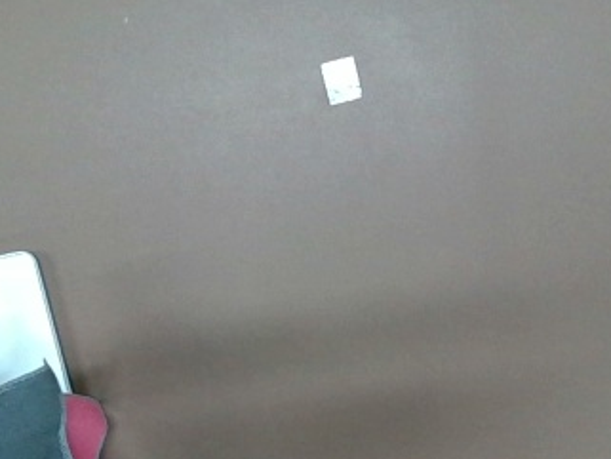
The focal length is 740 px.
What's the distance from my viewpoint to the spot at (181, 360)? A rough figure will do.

About 57 cm.

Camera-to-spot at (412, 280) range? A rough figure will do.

About 57 cm.

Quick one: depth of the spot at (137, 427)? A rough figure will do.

About 58 cm.

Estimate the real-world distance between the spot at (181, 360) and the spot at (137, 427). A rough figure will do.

About 7 cm.

